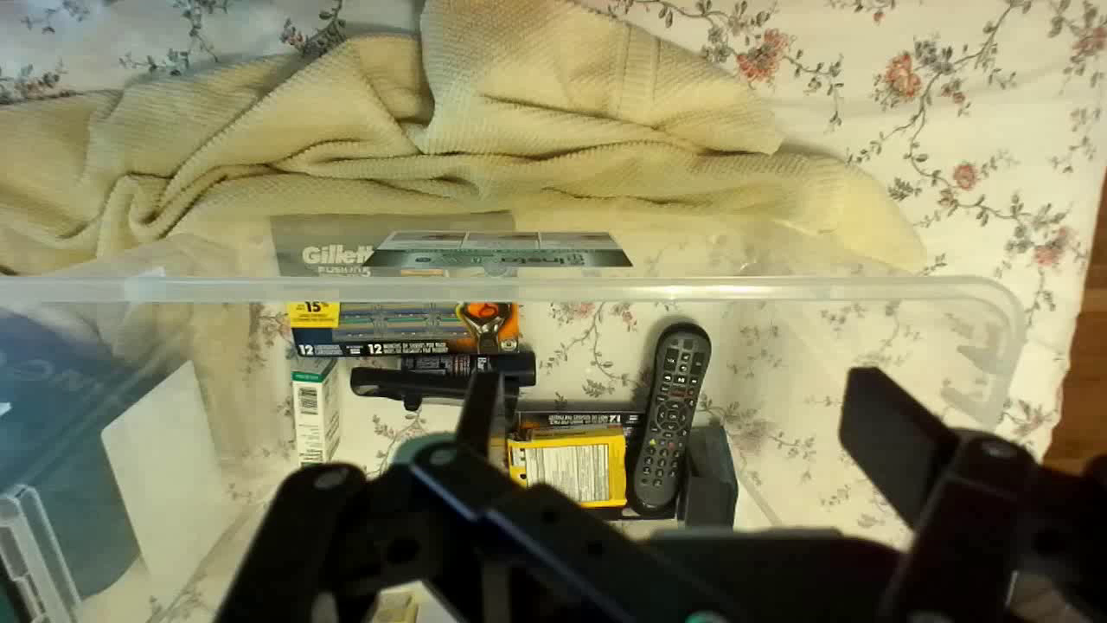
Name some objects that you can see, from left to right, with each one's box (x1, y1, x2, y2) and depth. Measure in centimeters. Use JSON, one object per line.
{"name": "beige towel", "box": [0, 0, 922, 273], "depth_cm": 46.1}
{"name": "clear plastic bin", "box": [0, 223, 1024, 623], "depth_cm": 48.1}
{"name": "white card", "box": [101, 362, 233, 606], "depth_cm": 44.5}
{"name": "Gillette razor box", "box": [288, 301, 519, 357], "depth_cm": 56.2}
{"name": "white green box", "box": [291, 357, 341, 465], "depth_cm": 57.3}
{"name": "yellow box", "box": [507, 426, 627, 507], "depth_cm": 59.5}
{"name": "Gillette razor box", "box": [513, 401, 647, 447], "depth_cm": 61.1}
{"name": "black remote control", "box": [628, 324, 711, 511], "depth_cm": 56.8}

